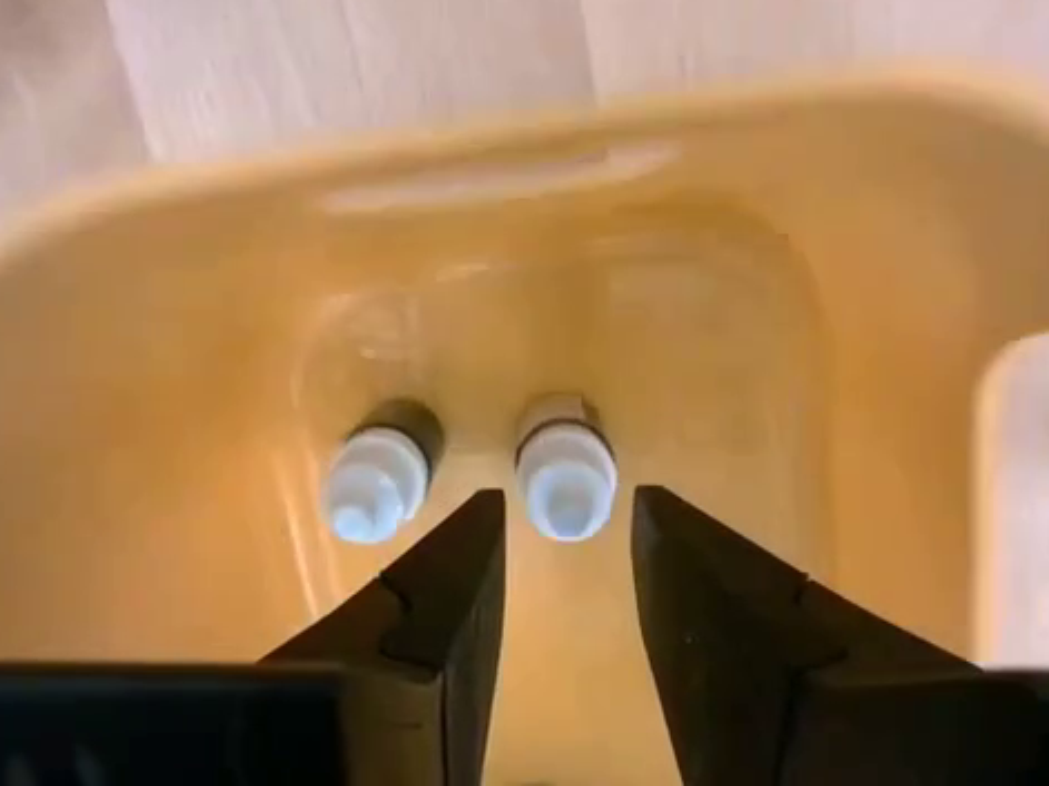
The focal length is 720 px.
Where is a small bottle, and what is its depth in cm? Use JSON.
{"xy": [386, 459], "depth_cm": 12.4}
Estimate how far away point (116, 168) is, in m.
0.150
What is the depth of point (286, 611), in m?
0.160
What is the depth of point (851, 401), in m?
0.149
